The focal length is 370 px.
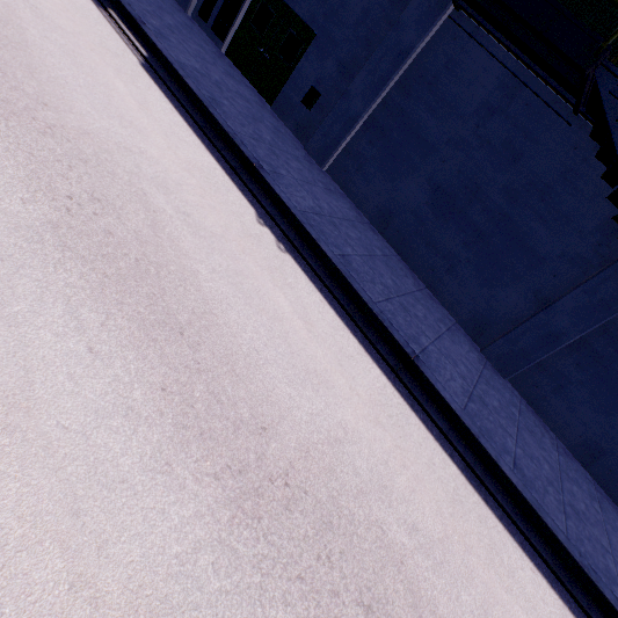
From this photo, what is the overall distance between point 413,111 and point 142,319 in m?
9.73

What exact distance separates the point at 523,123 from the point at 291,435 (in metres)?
9.38

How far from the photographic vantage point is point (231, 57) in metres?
13.3

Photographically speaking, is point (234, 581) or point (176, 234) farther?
point (176, 234)

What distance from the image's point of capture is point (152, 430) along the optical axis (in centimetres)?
287

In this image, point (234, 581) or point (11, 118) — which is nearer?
point (234, 581)

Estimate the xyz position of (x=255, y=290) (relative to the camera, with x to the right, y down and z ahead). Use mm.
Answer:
(-762, -245, 5238)

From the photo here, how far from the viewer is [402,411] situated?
573cm

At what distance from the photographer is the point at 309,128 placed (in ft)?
39.3

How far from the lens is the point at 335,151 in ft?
37.5

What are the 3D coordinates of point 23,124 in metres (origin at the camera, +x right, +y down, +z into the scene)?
(-3.30, -2.11, 4.32)

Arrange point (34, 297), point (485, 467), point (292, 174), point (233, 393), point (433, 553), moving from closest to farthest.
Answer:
point (34, 297), point (233, 393), point (433, 553), point (485, 467), point (292, 174)

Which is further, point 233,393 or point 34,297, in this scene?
point 233,393

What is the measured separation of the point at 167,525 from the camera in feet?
8.14

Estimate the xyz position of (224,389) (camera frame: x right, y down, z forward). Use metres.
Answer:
(-0.85, 0.81, 3.65)

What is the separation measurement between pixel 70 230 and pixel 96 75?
427cm

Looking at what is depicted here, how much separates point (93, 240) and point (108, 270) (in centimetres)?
42

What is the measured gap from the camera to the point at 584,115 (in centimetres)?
847

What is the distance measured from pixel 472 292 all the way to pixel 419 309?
2202 mm

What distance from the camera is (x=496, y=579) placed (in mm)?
4507

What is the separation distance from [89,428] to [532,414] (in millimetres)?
10089

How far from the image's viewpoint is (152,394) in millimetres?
3086

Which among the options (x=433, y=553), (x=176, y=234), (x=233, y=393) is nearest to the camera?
(x=233, y=393)
